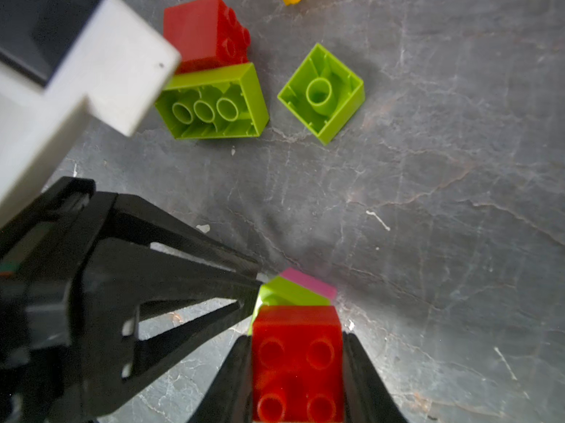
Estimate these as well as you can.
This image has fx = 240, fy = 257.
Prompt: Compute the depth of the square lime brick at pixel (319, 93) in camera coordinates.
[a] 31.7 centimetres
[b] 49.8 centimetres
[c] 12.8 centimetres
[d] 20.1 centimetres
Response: [c] 12.8 centimetres

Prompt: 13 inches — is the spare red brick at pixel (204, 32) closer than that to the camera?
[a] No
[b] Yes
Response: [b] Yes

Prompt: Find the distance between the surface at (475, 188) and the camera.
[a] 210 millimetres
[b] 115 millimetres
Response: [b] 115 millimetres

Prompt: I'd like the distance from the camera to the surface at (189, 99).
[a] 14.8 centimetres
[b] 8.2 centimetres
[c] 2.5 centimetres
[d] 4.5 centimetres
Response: [a] 14.8 centimetres

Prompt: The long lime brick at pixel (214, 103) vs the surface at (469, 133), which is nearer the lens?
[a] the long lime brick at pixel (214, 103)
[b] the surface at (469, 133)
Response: [b] the surface at (469, 133)

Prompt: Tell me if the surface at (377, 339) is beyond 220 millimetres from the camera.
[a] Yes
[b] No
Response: [b] No

